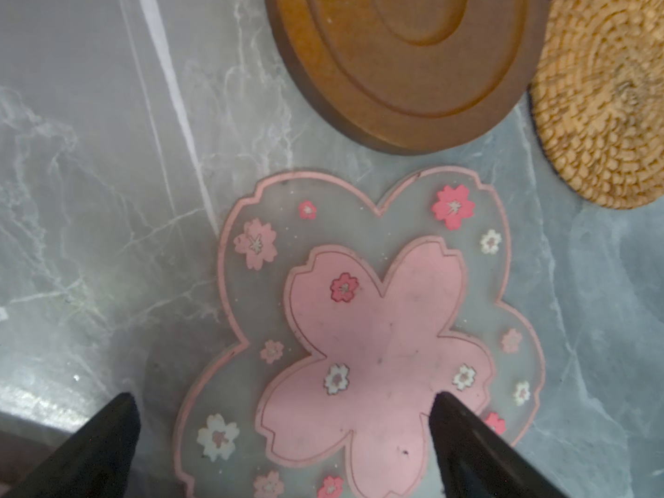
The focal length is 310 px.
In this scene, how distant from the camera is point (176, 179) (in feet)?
0.312

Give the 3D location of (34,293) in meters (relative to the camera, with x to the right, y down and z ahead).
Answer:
(-0.089, 0.013, 0.083)

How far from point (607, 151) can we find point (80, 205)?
21.4cm

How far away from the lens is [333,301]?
0.120m

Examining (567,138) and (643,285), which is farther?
(643,285)

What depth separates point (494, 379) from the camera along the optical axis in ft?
0.502

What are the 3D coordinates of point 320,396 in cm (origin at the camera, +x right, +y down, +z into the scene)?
(-0.6, 5.2, 12.2)

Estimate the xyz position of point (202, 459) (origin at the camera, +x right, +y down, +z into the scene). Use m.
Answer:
(-0.045, 0.069, 0.108)

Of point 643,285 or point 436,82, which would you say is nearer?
point 436,82

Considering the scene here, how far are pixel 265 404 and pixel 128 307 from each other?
57 millimetres

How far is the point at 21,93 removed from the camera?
76 millimetres

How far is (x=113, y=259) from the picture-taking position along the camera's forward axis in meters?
0.090

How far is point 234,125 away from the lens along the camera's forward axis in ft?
0.330

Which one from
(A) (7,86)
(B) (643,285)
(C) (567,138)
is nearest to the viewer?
(A) (7,86)

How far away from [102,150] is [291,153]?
0.198ft

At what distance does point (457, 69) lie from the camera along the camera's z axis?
0.121 m

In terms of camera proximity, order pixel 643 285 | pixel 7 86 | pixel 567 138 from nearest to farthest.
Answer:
1. pixel 7 86
2. pixel 567 138
3. pixel 643 285

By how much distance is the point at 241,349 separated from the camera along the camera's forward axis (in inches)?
4.28

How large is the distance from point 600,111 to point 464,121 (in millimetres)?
79

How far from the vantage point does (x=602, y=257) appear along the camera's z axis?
17.2cm

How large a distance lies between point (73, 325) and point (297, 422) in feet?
0.272

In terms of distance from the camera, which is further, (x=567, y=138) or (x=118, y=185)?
(x=567, y=138)
